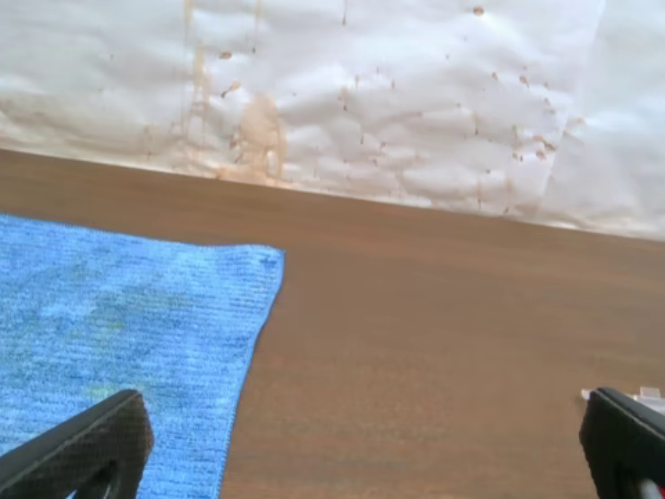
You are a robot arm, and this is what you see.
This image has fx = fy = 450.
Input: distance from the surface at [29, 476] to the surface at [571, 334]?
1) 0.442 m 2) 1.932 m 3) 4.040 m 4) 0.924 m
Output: 1
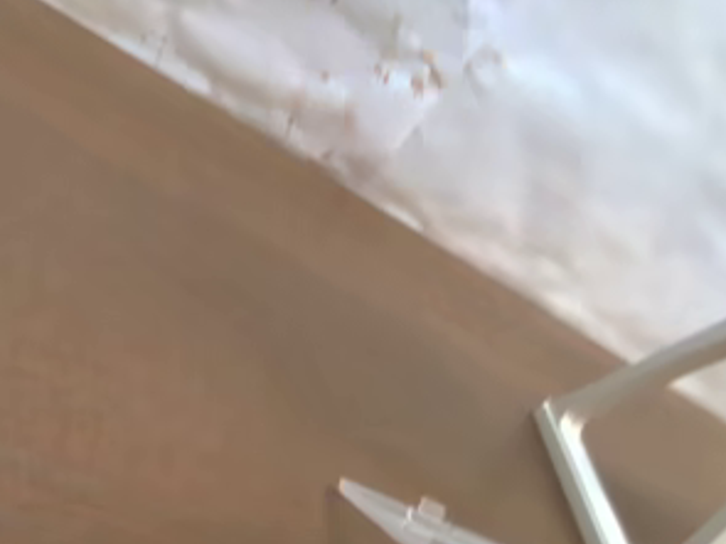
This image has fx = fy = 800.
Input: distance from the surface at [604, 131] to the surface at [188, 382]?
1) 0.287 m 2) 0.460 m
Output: 2
